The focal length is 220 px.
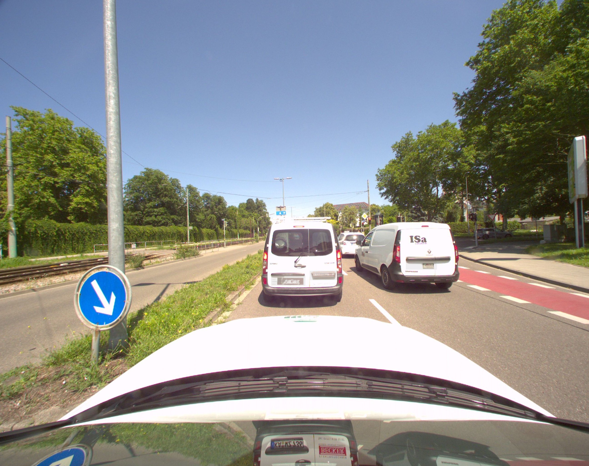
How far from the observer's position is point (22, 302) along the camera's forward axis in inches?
223

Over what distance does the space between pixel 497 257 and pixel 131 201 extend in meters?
55.0

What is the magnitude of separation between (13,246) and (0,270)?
22.4 feet

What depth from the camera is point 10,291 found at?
21.6ft

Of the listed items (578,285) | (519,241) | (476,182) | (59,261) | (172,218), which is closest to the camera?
(578,285)

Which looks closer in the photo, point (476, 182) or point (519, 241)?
point (519, 241)

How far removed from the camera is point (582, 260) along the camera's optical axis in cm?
843

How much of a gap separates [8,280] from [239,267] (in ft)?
32.6

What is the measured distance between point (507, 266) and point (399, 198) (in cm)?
3834

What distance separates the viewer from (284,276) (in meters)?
4.49

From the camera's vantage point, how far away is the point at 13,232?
53.5 ft

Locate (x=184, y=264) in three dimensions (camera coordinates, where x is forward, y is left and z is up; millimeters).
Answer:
(12317, 6370, -1812)

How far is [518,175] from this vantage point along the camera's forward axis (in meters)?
16.2

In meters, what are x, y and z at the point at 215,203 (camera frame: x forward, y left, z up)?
(66.68, 25.02, 8.46)

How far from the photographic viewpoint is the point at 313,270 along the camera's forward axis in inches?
177

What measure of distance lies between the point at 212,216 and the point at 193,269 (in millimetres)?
51430

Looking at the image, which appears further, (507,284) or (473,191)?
(473,191)

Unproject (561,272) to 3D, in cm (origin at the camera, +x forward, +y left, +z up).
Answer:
(705, -841, -129)

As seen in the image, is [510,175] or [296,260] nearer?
[296,260]

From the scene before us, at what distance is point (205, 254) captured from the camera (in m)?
18.3

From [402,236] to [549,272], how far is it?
5.88 meters

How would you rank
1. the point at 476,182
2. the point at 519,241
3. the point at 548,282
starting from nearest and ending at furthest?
1. the point at 548,282
2. the point at 519,241
3. the point at 476,182

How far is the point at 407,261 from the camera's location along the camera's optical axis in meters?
5.45
